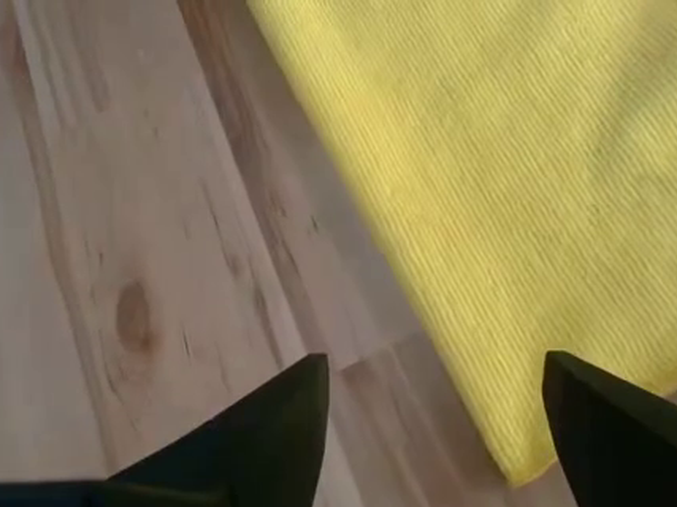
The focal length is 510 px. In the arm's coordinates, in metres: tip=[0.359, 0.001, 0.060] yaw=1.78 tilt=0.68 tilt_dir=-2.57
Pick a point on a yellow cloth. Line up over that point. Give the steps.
Yellow cloth: pixel (614, 181)
Where the gripper would land: (476, 395)
Offset right in the picture ≈ 0.049 m
Offset up in the picture ≈ 0.069 m
Picture right, in the arm's axes = (cos(yaw), sin(yaw)) = (cos(1.78), sin(1.78)) = (-0.208, 0.978)
Picture up, in the arm's axes = (-sin(yaw), cos(yaw)) = (-0.978, -0.208)
Move = offset right · picture right + offset up · picture up = 0.049 · (-0.208, 0.978) + 0.069 · (-0.978, -0.208) = (-0.078, 0.034) m
Target = tip + move = (0.359, 0.001) + (-0.078, 0.034) = (0.281, 0.035) m
Length of the move = √((-0.078)² + 0.034²) = 0.085 m
Lined up before moving (within 0.02 m)? 0.085 ≥ 0.02, so no
